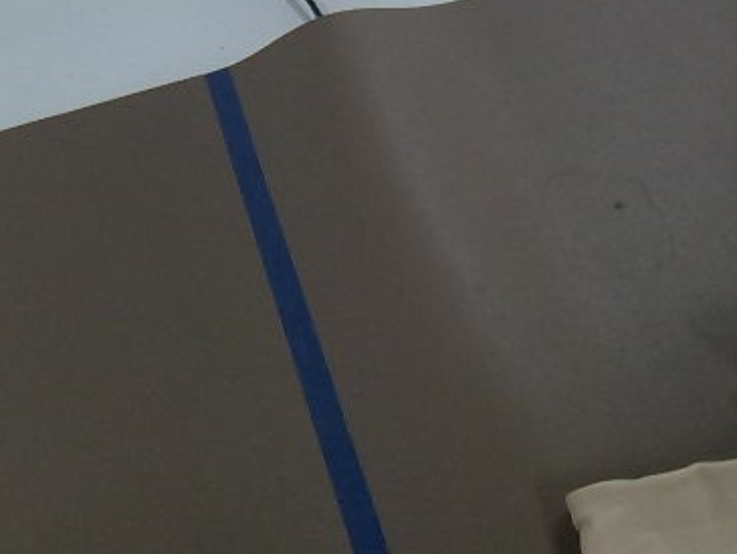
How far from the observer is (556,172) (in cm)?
33.9

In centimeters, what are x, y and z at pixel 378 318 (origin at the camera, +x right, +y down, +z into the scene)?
(0.3, 1.4, 31.3)

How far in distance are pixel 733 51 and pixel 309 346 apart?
20.1 cm

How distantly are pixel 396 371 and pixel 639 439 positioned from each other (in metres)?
0.078

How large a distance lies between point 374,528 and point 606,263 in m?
0.119

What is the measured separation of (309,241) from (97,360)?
82 millimetres

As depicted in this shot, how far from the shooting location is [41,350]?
1.045ft

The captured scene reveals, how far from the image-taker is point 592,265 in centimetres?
31.8

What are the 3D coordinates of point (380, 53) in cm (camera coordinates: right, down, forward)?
(0.5, -8.8, 37.5)

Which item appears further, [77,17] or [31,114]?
[77,17]

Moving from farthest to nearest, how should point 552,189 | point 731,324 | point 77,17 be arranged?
point 77,17 → point 552,189 → point 731,324

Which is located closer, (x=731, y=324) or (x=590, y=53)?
(x=731, y=324)

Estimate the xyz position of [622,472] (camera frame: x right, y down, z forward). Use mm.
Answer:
(77, 59, 279)

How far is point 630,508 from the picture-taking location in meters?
0.270

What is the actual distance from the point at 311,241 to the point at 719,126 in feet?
0.509

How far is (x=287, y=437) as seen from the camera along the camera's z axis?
0.965ft

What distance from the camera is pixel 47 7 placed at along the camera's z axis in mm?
561

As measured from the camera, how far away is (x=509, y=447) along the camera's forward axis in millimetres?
286

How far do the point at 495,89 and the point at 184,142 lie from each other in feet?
0.395

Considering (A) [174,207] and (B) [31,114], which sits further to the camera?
(B) [31,114]

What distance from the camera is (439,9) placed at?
15.23 inches

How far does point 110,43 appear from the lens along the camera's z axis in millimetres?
541

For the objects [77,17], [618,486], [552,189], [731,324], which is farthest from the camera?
[77,17]
